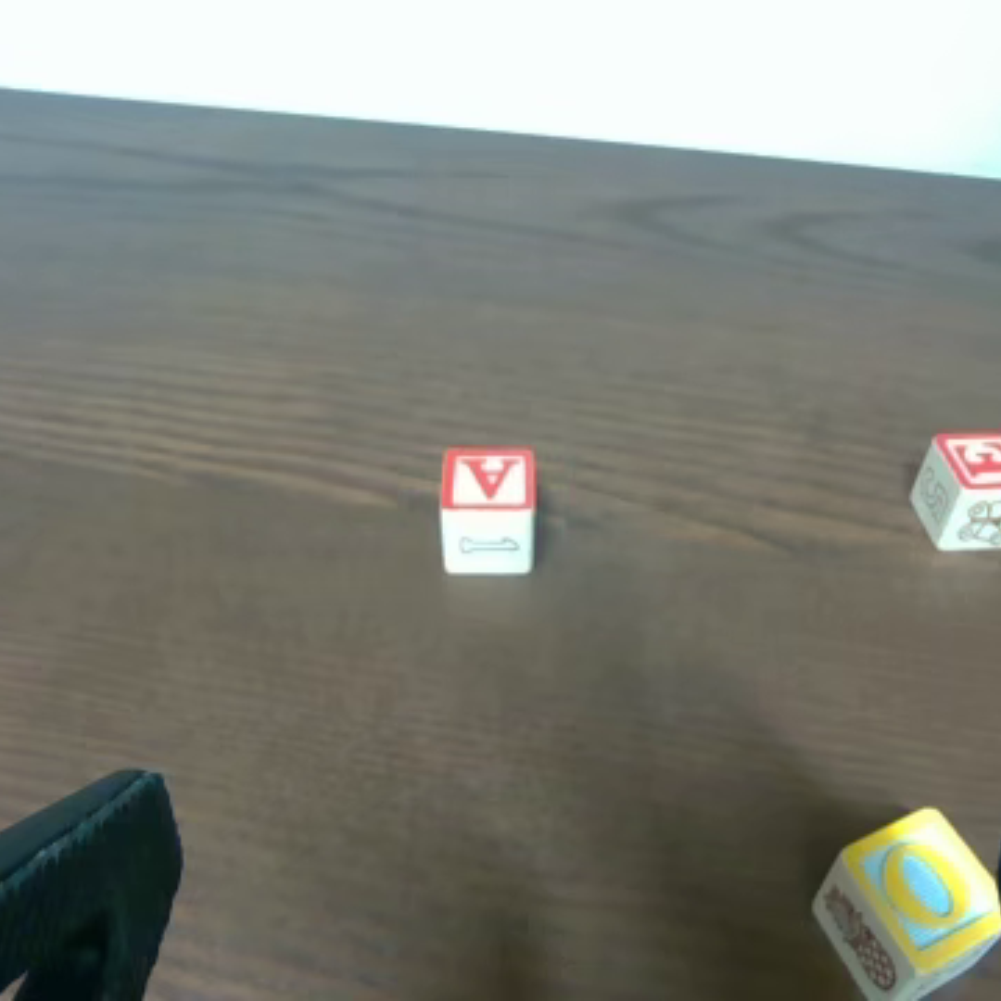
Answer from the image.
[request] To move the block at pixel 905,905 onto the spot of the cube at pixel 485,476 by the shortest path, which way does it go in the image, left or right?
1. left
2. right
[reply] 1.
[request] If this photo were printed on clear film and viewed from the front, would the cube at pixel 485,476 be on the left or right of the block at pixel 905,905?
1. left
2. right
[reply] 1.
